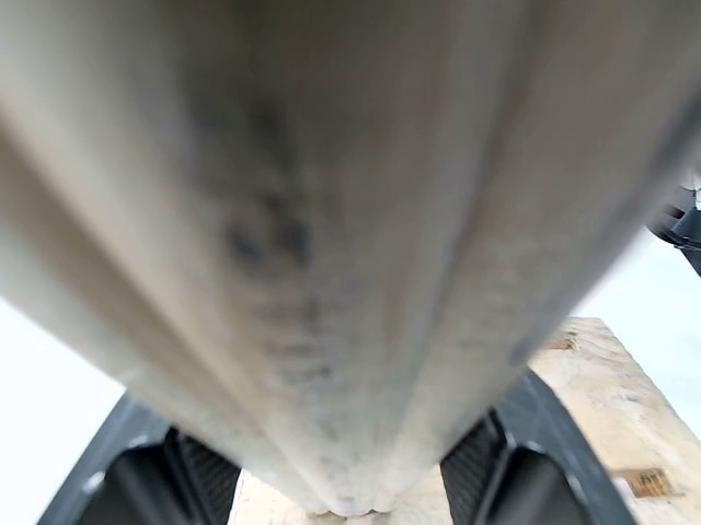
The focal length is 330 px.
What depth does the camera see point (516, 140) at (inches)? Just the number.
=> 1.3
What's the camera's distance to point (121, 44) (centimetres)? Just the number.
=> 2.8
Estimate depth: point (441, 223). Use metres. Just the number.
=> 0.036
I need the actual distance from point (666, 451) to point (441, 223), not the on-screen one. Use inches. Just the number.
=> 5.3
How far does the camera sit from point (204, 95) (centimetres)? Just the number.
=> 2.9
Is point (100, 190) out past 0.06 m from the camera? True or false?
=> false
